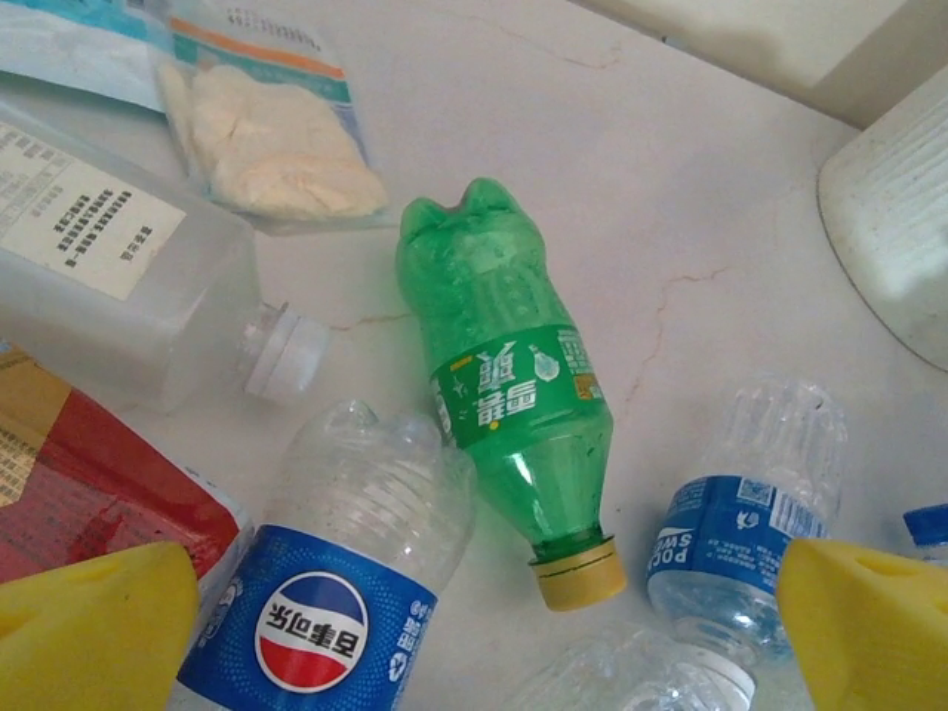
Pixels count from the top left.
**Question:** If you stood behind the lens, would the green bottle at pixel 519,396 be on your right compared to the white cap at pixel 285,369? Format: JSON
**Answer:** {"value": "yes"}

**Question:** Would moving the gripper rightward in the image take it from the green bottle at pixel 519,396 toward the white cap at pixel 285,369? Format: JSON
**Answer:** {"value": "no"}

